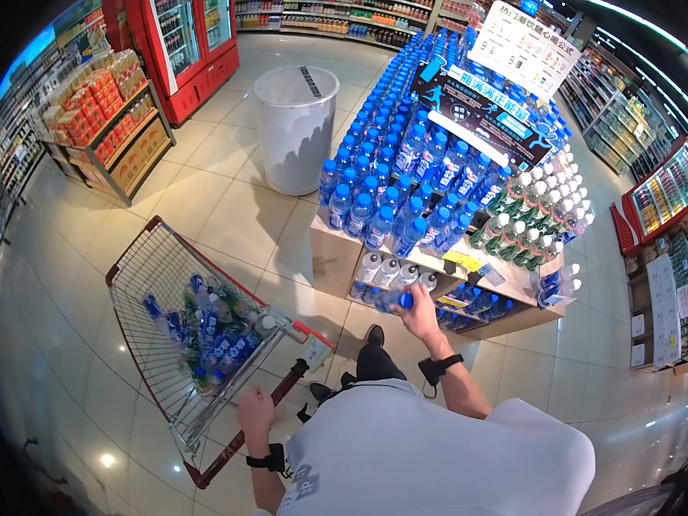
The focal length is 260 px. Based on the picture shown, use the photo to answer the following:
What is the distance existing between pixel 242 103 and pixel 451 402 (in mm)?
2773

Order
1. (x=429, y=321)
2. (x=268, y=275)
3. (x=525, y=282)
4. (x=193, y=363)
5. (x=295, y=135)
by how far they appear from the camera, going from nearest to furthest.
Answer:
1. (x=429, y=321)
2. (x=193, y=363)
3. (x=525, y=282)
4. (x=295, y=135)
5. (x=268, y=275)

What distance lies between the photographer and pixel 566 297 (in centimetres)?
74.4

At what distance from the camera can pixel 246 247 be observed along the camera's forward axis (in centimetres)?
160.8

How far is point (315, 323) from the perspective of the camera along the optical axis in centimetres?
156.6

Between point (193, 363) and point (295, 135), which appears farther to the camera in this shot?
point (295, 135)

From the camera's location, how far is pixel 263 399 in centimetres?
49.5

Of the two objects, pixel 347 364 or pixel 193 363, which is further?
pixel 347 364

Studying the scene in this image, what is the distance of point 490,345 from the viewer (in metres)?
1.51

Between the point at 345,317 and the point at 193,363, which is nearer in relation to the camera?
the point at 193,363

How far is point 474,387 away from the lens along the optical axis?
452 millimetres

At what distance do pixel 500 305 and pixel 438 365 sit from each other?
719 mm

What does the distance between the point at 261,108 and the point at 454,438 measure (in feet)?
4.77

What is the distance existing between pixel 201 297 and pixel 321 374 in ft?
2.58

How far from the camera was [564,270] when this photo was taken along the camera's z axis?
0.77 meters

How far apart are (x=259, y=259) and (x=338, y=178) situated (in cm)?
96.3

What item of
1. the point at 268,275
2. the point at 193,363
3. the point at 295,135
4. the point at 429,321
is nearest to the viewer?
the point at 429,321

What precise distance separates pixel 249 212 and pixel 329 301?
0.81m

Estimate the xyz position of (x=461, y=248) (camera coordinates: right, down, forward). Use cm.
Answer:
(44.5, -3.7, 93.7)

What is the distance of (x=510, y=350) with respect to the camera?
4.862 ft

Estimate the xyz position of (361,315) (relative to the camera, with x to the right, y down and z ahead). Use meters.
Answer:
(0.105, 0.347, 1.574)

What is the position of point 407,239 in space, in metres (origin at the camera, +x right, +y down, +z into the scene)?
(0.197, -0.056, 0.801)

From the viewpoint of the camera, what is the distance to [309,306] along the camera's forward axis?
1.57 meters
